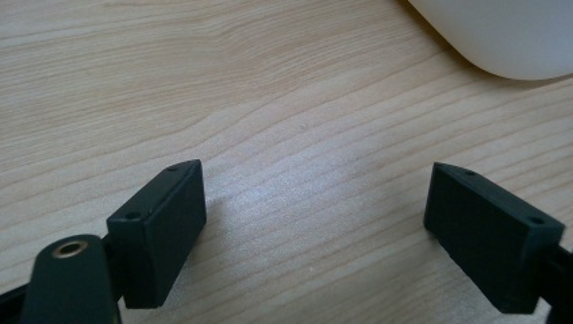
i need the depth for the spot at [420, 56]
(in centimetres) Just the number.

14.9

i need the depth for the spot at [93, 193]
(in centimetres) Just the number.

11.4

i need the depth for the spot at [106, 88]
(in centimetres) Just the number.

13.8

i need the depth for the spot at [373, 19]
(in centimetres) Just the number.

16.0

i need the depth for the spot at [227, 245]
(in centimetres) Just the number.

10.7

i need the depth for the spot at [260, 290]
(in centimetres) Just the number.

10.0

